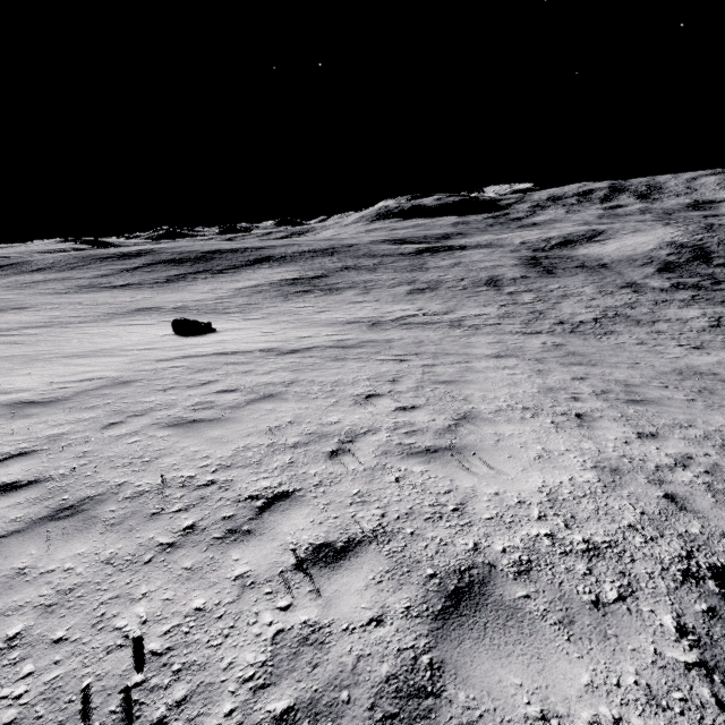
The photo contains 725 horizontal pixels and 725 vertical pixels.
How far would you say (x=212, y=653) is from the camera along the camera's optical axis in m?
2.42

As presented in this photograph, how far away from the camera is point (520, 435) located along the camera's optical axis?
588 cm

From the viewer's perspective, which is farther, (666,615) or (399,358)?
(399,358)

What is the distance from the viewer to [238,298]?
3544 cm

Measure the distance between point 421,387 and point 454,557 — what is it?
220 inches

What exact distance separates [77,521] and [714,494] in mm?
7199

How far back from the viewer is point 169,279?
2020 inches

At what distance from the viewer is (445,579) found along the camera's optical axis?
2.97m

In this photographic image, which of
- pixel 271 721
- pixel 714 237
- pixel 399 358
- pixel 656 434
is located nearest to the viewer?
pixel 271 721

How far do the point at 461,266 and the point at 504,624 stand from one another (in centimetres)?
4760

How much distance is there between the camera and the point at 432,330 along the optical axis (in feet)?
62.3

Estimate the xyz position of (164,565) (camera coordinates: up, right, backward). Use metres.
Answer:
(-1.77, -1.72, -3.15)

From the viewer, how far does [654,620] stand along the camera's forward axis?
2.61 m

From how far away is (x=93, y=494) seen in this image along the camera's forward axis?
4.20 meters

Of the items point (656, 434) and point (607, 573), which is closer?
point (607, 573)

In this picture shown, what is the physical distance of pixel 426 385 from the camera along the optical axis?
883cm

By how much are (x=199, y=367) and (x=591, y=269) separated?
44354mm

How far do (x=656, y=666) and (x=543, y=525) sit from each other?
4.47 ft

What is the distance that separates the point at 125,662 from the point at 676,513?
204 inches

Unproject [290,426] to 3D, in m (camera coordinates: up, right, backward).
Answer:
(-1.10, -1.24, -6.24)

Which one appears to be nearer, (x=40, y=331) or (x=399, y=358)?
(x=399, y=358)

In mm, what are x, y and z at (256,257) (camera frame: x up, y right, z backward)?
(19150, -19357, -66250)

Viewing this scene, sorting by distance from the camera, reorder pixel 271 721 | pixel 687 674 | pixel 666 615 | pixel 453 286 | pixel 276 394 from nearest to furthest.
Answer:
1. pixel 271 721
2. pixel 687 674
3. pixel 666 615
4. pixel 276 394
5. pixel 453 286
